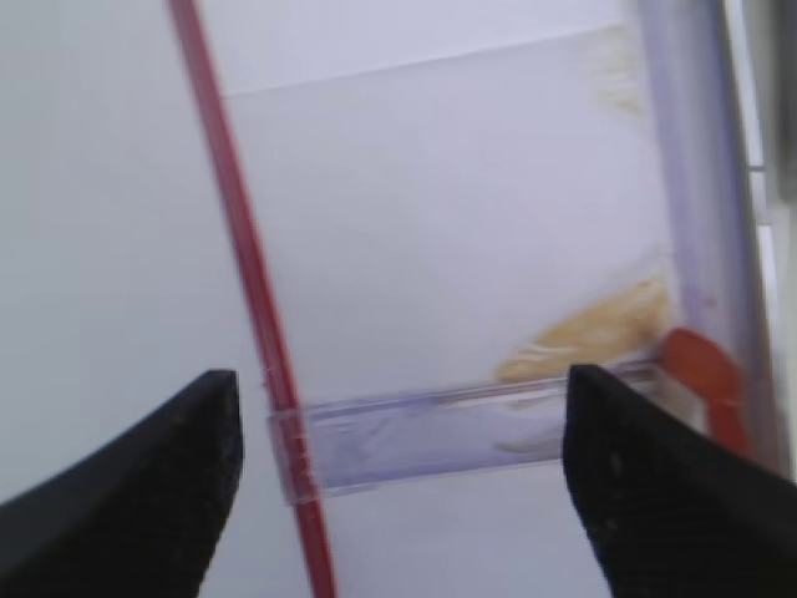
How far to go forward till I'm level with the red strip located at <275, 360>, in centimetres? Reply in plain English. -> Looking down the gripper's axis, the fingertips are behind the red strip located at <275, 360> by 11.4 cm.
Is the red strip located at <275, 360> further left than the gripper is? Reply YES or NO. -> YES.
